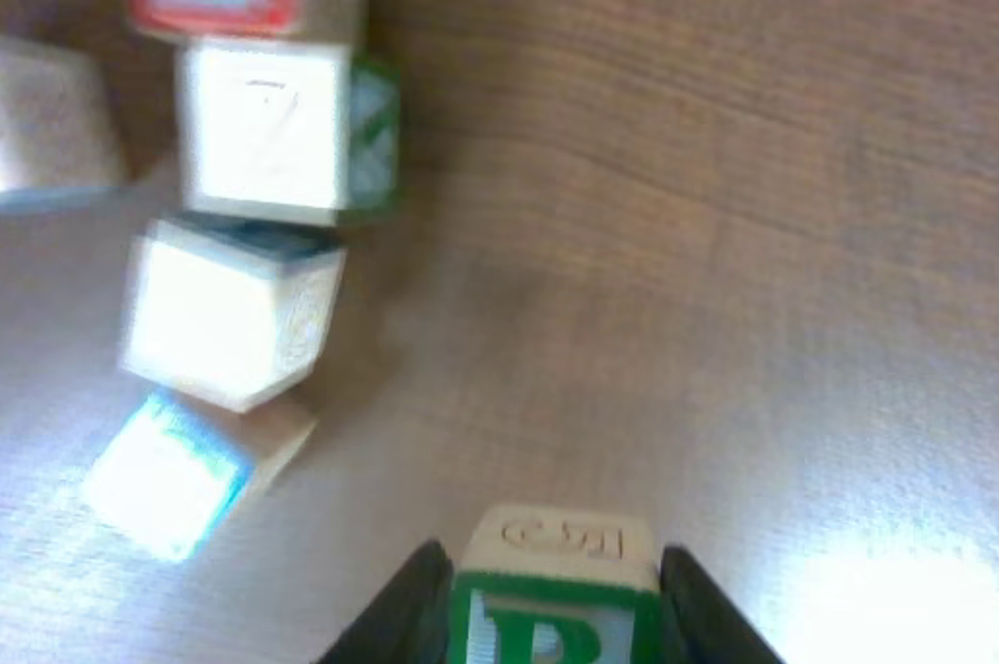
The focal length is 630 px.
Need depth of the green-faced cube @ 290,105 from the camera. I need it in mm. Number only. 111
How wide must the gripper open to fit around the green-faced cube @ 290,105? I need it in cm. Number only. 3.9
